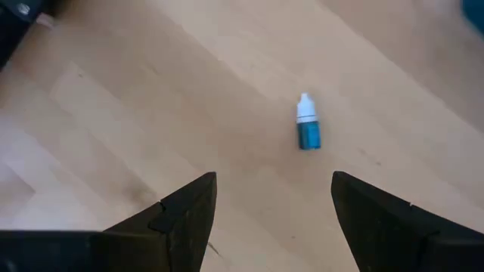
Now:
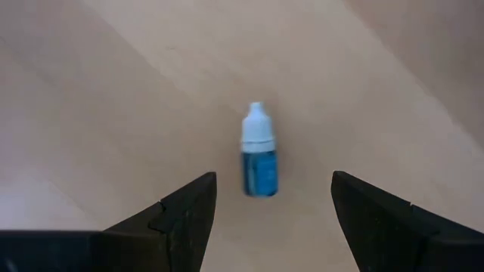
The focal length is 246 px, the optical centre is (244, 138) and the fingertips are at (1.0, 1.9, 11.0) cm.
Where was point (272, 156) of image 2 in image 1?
[316, 124]
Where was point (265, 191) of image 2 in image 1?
[313, 145]
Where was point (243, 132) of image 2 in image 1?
[297, 111]
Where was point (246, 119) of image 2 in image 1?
[299, 103]
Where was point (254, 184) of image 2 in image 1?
[306, 141]
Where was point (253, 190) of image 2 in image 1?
[306, 146]
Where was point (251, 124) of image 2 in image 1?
[302, 106]
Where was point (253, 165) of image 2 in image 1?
[305, 131]
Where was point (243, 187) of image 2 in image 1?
[298, 145]
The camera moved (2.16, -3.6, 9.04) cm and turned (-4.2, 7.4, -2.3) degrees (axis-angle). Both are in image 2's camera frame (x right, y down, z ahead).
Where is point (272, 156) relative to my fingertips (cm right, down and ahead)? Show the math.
Match in image 1: (316, 124)
Lens distortion: small
Corrected for the turn = (316, 124) rotated by (4.2, -7.4, 2.3) degrees = (284, 109)
Parallax in y = 109 - 156 = -47 px
Pixels from centre = 109 - 138 = -29 px
Depth = (focal length × move down - pixels from centre × move ahead) / parallax = (246 × (-3.6) - (-29) × 9.04) / (-47) = (-885.6 - (-262.16)) / (-47) = -623.44 / (-47) = 13.3 cm
Right of the camera = (x - centre x) × depth / focal length = (272 - 244) × 13.3 / 246 = 1.5 cm
Down from the camera = (y - centre y) × depth / focal length = (156 - 138) × 13.3 / 246 = 1.0 cm
Offset = (right, down, depth) - fingertips = (1.5, 1.0, 13.3) - (1.0, 1.9, 11.0) = (0.5, -0.9, 2.3) cm
If I closed now, would that point be between the fingertips? no
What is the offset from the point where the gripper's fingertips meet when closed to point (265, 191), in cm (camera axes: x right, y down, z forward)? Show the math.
Match in image 1: (313, 145)
Lens distortion: small
Corrected for the turn = (313, 145) rotated by (4.2, -7.4, 2.3) degrees = (280, 129)
Parallax in y = 129 - 191 = -62 px
Pixels from centre = 129 - 138 = -9 px
Depth = (focal length × move down - pixels from centre × move ahead) / parallax = (246 × (-3.6) - (-9) × 9.04) / (-62) = (-885.6 - (-81.36)) / (-62) = -804.24 / (-62) = 13.0 cm
Right of the camera = (x - centre x) × depth / focal length = (265 - 244) × 13.0 / 246 = 1.1 cm
Down from the camera = (y - centre y) × depth / focal length = (191 - 138) × 13.0 / 246 = 2.8 cm
Offset = (right, down, depth) - fingertips = (1.1, 2.8, 13.0) - (1.0, 1.9, 11.0) = (0.1, 0.9, 2.0) cm
If I closed now, would that point be between the fingertips? no
